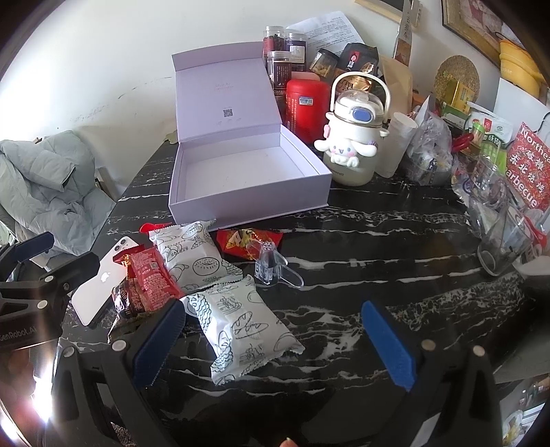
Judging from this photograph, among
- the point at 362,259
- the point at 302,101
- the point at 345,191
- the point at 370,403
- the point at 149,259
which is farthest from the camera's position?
the point at 302,101

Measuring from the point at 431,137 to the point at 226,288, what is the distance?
0.425 metres

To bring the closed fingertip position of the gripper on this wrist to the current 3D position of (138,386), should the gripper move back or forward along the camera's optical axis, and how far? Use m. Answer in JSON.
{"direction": "back", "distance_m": 0.079}

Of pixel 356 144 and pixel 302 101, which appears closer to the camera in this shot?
pixel 356 144

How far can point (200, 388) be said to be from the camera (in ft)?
0.510

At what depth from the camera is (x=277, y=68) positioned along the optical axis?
37.6 centimetres

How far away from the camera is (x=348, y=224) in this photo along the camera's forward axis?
0.961ft

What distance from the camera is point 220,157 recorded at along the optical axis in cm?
42.2

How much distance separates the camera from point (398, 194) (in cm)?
34.4

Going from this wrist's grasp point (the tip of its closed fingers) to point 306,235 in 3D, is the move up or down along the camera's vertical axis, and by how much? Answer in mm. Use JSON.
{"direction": "up", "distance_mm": 40}

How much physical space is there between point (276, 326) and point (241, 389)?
76 mm

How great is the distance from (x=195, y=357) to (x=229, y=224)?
0.179 m

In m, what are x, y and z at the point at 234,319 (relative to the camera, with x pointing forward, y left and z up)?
(0.148, 0.029, -0.061)

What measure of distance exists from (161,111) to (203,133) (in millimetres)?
379

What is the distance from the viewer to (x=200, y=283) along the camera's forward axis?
0.695 feet

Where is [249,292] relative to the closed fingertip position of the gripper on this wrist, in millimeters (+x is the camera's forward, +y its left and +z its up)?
(55, 22, -12)

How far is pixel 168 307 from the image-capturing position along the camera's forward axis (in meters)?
0.093

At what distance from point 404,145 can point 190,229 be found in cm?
38.4

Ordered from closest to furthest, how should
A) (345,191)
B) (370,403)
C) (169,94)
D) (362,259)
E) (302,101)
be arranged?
(370,403)
(362,259)
(345,191)
(302,101)
(169,94)

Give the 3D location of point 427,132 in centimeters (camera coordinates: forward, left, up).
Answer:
(28.0, -29.1, 19.9)

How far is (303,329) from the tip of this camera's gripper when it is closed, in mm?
93

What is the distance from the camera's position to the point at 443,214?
31.0 centimetres

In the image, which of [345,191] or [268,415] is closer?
[268,415]

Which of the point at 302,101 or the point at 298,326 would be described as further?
the point at 302,101

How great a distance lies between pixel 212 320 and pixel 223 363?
36mm

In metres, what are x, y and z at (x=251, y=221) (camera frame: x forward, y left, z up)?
(0.295, 0.030, 0.023)

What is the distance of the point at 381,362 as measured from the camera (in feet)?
0.546
